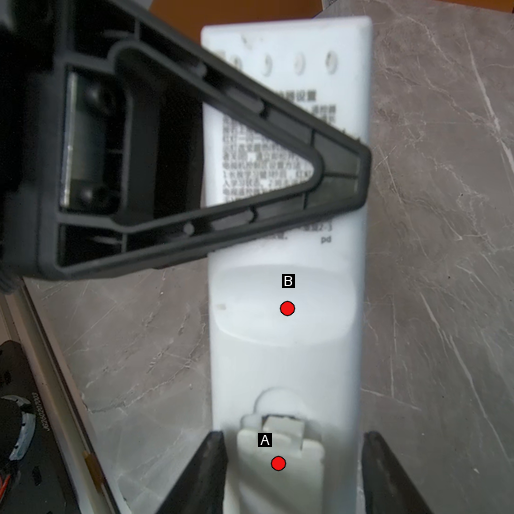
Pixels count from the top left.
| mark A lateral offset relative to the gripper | 0.5 cm left |
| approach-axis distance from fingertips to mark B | 1.6 cm |
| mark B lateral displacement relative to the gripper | 0.2 cm left |
